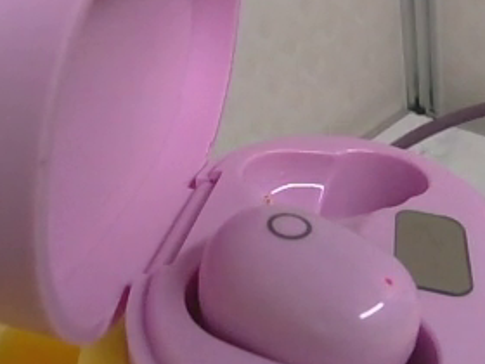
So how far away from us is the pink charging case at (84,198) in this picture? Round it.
7 cm.
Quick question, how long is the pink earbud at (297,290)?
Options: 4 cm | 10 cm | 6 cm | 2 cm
2 cm
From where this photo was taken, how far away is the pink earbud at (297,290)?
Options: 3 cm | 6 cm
6 cm
